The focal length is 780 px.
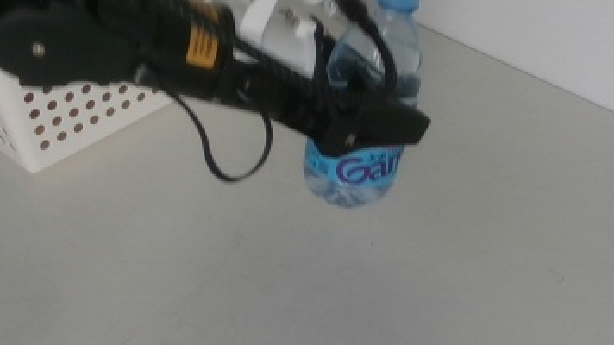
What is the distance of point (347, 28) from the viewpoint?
45.1 centimetres

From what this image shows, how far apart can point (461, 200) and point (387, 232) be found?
0.07 metres

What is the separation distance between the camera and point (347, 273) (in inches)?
23.04

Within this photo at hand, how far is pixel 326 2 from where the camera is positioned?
435 mm

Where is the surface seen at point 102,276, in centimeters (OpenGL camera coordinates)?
(-15.0, -7.8, -59.8)

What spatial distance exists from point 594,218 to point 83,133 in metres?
0.43

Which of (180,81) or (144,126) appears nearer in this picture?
(180,81)

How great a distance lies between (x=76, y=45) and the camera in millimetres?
397

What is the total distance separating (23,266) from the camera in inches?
24.07

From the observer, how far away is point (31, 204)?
0.66 m

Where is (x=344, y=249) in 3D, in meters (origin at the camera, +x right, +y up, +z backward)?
(0.029, -0.060, -0.604)

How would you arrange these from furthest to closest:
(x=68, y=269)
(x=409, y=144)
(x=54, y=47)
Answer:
1. (x=68, y=269)
2. (x=409, y=144)
3. (x=54, y=47)

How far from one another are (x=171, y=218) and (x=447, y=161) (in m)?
0.24

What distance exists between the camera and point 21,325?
1.862ft

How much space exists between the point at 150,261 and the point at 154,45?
9.30 inches

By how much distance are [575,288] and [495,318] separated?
2.65 inches

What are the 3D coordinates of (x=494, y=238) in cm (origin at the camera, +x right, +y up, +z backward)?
(14.7, -5.2, -60.1)

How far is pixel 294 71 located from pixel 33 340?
0.887ft

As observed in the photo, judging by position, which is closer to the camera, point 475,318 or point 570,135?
point 475,318

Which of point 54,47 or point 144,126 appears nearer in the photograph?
point 54,47

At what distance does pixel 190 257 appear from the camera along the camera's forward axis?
0.61m

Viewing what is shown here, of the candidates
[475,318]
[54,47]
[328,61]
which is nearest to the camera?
[54,47]

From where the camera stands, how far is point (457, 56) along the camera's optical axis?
80.4cm
